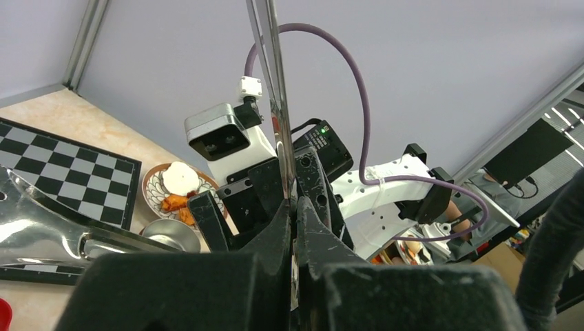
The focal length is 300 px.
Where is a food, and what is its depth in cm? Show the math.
Location: (181, 181)
Edges: (168, 167), (191, 190)
Size in pixels = √((191 − 168)² + (190 − 167)²) = 33 px
Real size ≈ 7.8 cm
Depth = focal length × real size ÷ size in pixels = 300 × 7.8 ÷ 33 = 70.9 cm
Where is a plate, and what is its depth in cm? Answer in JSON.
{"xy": [155, 192], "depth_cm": 65.6}
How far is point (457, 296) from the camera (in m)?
0.032
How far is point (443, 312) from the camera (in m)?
0.033
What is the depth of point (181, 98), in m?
0.813
